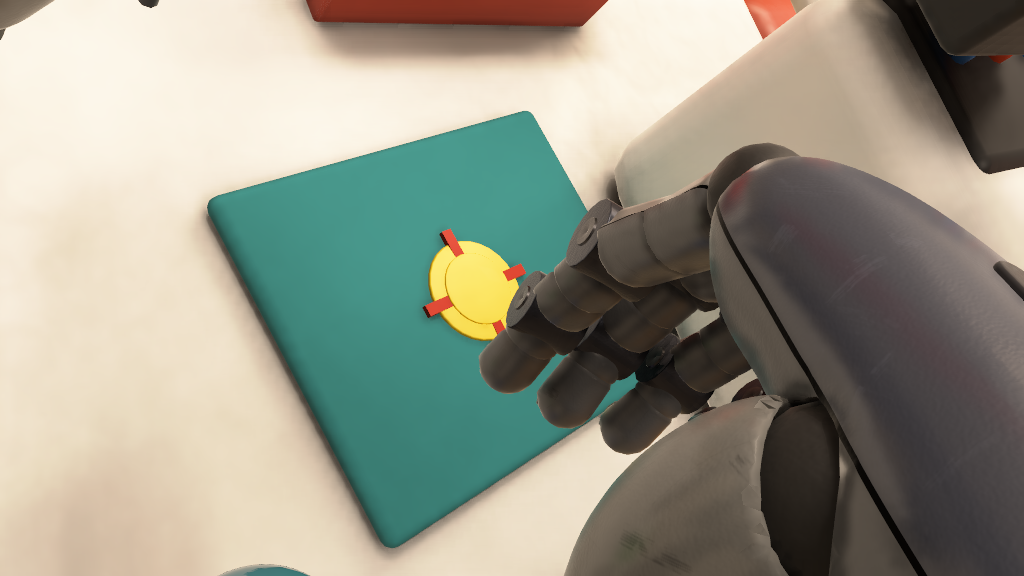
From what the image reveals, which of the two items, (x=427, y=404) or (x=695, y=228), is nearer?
(x=695, y=228)

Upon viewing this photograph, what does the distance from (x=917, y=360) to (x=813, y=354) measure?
12 millimetres

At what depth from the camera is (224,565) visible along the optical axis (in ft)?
1.20

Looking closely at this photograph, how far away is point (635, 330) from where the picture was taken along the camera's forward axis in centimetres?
20.2

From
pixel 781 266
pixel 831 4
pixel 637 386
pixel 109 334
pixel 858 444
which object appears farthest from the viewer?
pixel 831 4

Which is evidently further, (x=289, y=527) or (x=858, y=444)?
(x=289, y=527)

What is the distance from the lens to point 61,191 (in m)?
0.39

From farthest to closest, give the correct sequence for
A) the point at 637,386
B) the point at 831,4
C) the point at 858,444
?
the point at 831,4 → the point at 637,386 → the point at 858,444

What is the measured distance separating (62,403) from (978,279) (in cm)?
34.4

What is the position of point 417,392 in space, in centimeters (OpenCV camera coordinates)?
(-4.5, 5.0, 43.1)

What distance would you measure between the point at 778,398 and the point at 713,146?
0.41m

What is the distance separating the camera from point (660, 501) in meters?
0.10

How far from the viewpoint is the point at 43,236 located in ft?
1.23

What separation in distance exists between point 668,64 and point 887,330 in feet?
1.99

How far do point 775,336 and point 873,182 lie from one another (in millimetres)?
31

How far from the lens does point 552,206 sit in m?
0.53

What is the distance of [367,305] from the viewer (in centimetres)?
43.4

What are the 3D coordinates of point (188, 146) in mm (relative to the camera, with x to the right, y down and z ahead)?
(-153, -67, 427)

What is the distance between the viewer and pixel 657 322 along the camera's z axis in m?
0.20

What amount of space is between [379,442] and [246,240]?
0.11m

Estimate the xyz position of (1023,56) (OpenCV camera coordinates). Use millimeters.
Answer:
(284, -128, 502)

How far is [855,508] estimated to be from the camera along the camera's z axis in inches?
3.38

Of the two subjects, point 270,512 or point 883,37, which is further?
point 883,37
